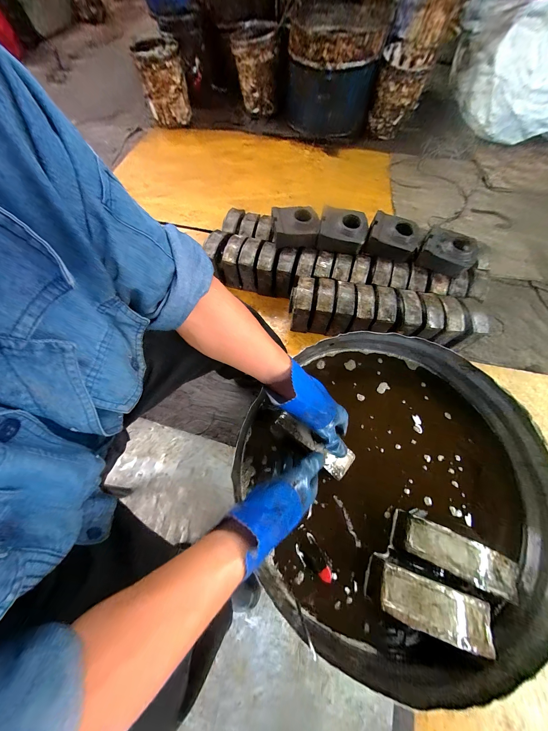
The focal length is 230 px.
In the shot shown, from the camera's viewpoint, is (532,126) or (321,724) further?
(532,126)

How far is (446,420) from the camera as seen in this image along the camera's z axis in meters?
0.540

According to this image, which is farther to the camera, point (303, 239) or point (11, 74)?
point (303, 239)

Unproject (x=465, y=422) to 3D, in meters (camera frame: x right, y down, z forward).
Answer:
(0.451, 0.134, 0.547)

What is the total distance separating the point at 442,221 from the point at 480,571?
1653 mm

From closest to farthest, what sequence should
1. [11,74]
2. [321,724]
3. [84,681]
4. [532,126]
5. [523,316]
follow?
1. [11,74]
2. [84,681]
3. [321,724]
4. [523,316]
5. [532,126]

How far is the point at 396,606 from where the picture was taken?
13.90 inches

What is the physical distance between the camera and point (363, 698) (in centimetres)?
58.3

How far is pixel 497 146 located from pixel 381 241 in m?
1.685

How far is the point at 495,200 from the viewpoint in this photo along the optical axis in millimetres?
1420

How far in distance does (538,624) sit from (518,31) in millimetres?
2646

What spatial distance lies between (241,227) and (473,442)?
3.782 feet

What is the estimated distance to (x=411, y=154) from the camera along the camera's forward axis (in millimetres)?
1569

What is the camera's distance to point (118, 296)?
0.828ft

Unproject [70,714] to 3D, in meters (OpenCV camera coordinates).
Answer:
(-0.138, 0.238, 0.158)

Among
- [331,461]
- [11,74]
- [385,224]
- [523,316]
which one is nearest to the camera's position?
[11,74]

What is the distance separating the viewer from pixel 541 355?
1.011 meters

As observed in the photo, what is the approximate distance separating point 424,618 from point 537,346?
1.259m

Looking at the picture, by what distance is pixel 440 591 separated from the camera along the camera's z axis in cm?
35.2

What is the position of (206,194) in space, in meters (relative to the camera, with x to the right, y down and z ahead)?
(-0.432, -1.093, 1.488)

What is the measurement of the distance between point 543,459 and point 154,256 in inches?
29.03

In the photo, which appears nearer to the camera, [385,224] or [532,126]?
[385,224]

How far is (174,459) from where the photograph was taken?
2.578 ft
